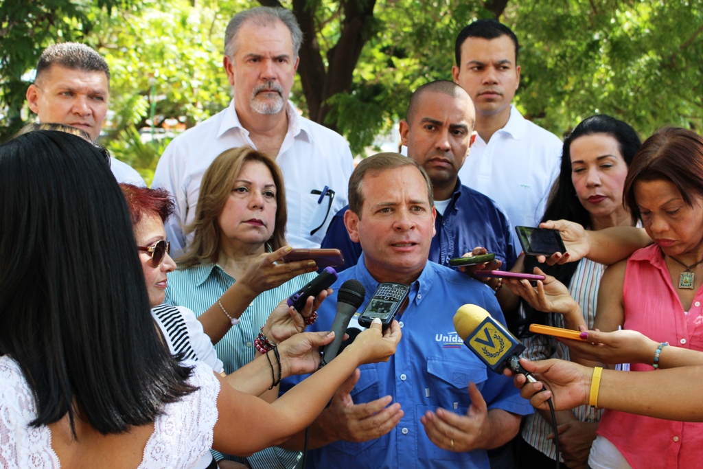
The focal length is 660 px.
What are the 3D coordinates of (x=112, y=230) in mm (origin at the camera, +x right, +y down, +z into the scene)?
(-751, -13, 2088)

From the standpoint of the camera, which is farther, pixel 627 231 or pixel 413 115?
pixel 413 115

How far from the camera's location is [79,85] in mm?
4789

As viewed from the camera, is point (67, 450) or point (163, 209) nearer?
point (67, 450)

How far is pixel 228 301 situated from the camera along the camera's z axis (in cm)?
351

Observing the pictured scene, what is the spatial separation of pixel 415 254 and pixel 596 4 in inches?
237

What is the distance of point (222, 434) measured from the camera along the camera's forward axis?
2.31 metres

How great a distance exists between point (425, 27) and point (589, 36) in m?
1.93

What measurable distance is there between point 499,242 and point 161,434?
2680mm

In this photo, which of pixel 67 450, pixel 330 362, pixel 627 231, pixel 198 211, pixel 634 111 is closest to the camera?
pixel 67 450

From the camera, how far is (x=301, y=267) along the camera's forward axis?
10.9 ft

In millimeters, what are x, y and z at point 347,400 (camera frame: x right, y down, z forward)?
(-20, 751, 2998)

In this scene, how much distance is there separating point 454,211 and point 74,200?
2687mm

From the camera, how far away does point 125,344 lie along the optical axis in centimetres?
206

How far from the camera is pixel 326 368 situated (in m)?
2.73

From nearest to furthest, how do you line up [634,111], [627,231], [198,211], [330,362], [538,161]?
1. [330,362]
2. [627,231]
3. [198,211]
4. [538,161]
5. [634,111]

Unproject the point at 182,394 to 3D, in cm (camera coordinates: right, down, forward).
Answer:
(-55, 52, 216)

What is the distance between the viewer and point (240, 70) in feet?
17.1

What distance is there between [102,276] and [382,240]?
5.34 feet

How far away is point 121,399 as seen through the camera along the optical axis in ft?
6.59

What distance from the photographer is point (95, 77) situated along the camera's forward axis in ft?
15.9

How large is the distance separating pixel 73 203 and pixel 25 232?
16cm

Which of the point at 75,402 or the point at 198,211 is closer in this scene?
the point at 75,402
